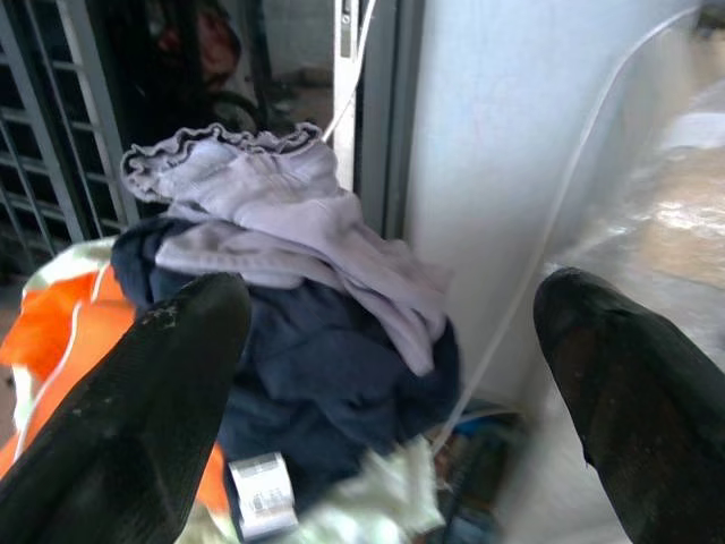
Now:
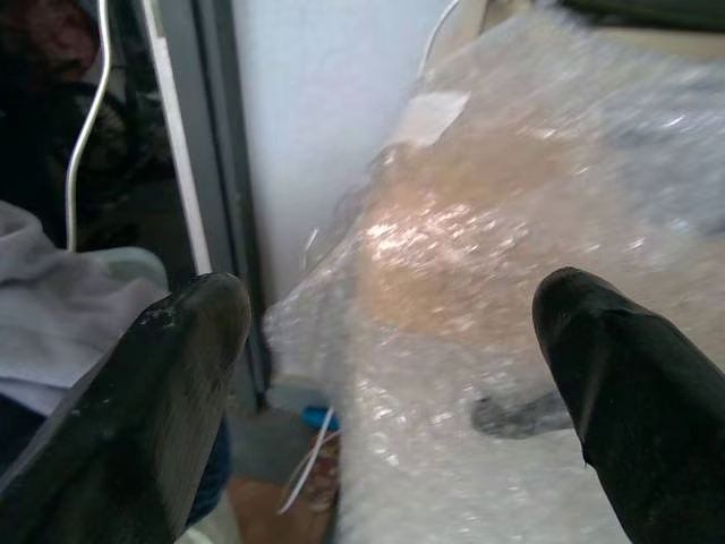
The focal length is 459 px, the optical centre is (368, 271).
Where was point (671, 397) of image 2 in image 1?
on the gripper
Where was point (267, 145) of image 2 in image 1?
[430, 153]
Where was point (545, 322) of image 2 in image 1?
on the gripper
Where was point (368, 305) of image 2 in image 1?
[651, 254]
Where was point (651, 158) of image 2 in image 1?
out of view
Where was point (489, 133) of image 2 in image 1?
out of view
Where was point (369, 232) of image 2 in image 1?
[660, 204]
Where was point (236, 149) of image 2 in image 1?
[403, 153]
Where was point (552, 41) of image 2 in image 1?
out of view
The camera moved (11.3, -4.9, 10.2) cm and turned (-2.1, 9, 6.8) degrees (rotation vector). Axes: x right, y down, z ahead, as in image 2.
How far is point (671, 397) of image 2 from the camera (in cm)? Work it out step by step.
Match in image 1: it moves with the camera, so can't triangulate
Depth by eye: about 6.2 cm
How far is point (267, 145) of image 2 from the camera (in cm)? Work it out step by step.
Match in image 1: (430, 153)
Lens distortion: small
With the camera's turn undone = (430, 153) rotated by (2.1, -9, -6.8) degrees = (343, 133)
Parallax in x = 343 - 267 = 76 px
Pixels from centre = 343 - 368 = -25 px
Depth = (focal length * move right - pixels from centre * move ahead) / parallax = (459 * 11.3 - (-25) * 10.2) / 76 = (5186.7 - (-255)) / 76 = 5441.7 / 76 = 71.6 cm
